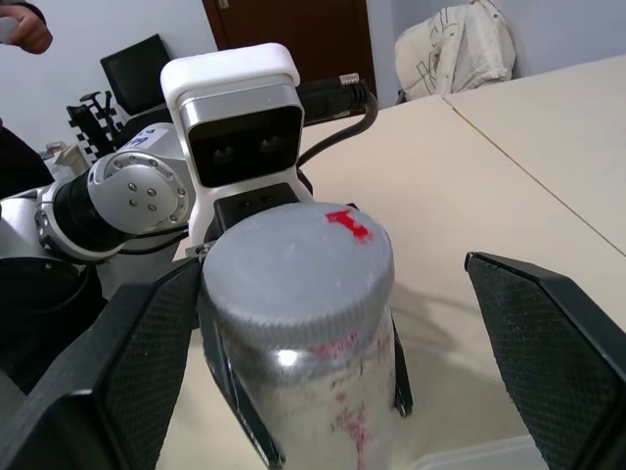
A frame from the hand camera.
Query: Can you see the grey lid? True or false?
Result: true
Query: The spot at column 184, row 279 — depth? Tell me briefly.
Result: Looks like 0.085 m.
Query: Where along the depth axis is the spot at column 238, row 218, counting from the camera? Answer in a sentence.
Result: The camera is 0.151 m from the spot at column 238, row 218.
